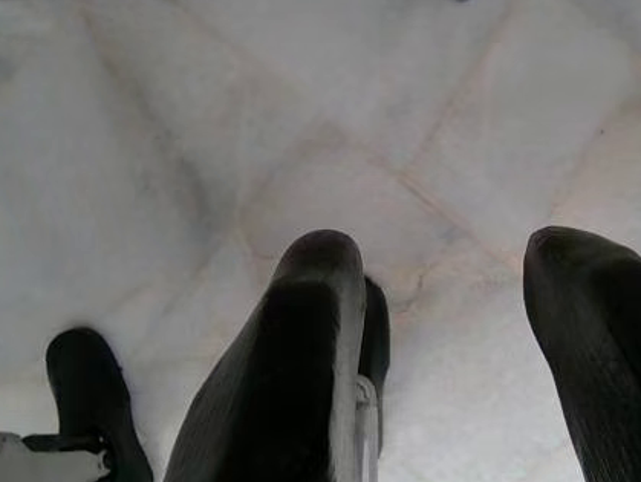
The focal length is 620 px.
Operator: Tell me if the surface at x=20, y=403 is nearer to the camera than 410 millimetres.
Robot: no
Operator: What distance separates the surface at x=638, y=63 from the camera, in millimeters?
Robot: about 600 millimetres
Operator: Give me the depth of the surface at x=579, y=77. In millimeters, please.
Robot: about 609 millimetres
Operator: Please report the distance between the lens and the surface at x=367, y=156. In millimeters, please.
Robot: about 642 millimetres
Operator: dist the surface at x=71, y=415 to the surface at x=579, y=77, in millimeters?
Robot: about 615 millimetres
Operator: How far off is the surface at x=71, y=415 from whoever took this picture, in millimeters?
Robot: about 642 millimetres
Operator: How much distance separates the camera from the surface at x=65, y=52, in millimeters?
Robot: about 690 millimetres
